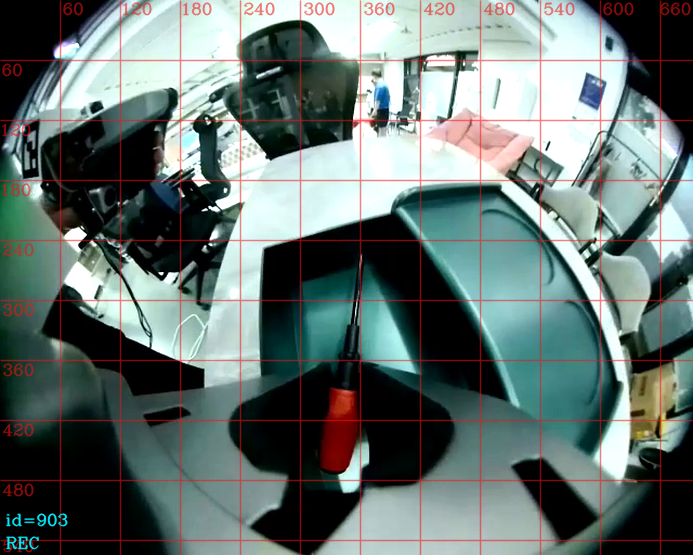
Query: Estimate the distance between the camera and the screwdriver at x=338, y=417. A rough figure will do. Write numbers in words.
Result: eighty-five millimetres
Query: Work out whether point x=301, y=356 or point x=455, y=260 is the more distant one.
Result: point x=301, y=356
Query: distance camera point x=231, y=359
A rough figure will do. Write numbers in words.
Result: one hundred thirty-eight millimetres
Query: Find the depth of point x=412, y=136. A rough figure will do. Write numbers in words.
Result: four hundred fifty-three millimetres
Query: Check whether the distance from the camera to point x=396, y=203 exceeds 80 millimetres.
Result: yes
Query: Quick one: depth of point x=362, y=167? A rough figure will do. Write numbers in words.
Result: three hundred twelve millimetres
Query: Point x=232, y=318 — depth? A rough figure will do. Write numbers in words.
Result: one hundred sixty-one millimetres
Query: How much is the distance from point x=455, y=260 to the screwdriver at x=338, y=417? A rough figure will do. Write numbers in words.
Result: one hundred twenty-four millimetres
